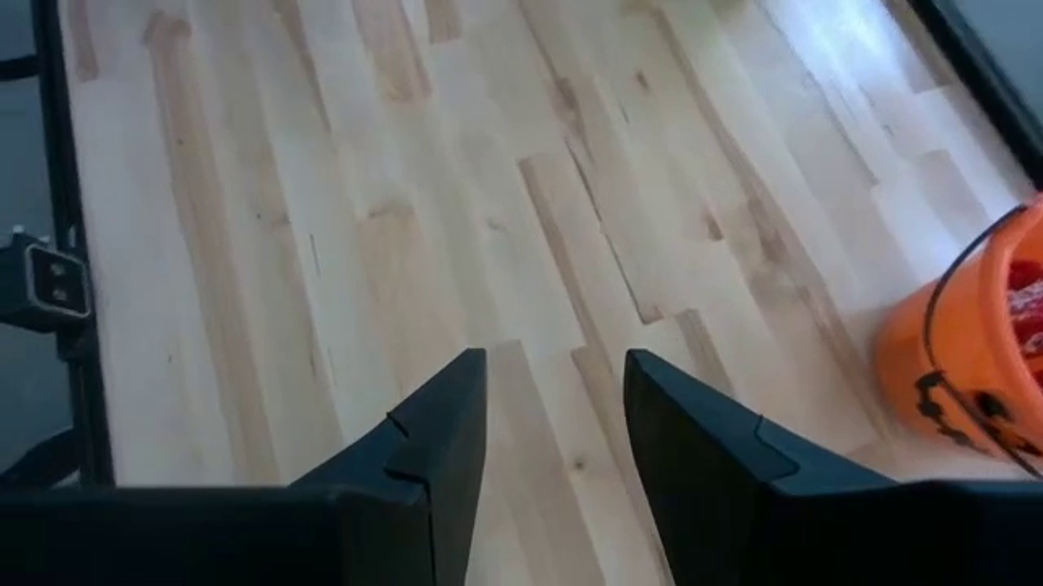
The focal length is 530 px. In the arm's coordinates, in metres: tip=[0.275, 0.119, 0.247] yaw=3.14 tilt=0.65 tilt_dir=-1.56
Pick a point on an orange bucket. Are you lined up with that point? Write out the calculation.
Orange bucket: at (954, 371)
Spot straight below the gripper: (538, 429)
Gap right in the picture ≈ 0.225 m
Gap up in the picture ≈ 0.026 m
Picture right, in the arm's axes = (cos(yaw), sin(yaw)) = (cos(3.14), sin(3.14)) = (-1.000, 0.002)
Picture up, in the arm's axes = (-sin(yaw), cos(yaw)) = (-0.002, -1.000)
Move = gap right · picture right + gap up · picture up = 0.225 · (-1.000, 0.002) + 0.026 · (-0.002, -1.000) = (-0.225, -0.026) m
New position = tip + move = (0.275, 0.119) + (-0.225, -0.026) = (0.050, 0.093) m
Distance to move = √((-0.225)² + (-0.026)²) = 0.226 m
Lined up (within 0.02 m)? 0.226 ≥ 0.02, so no
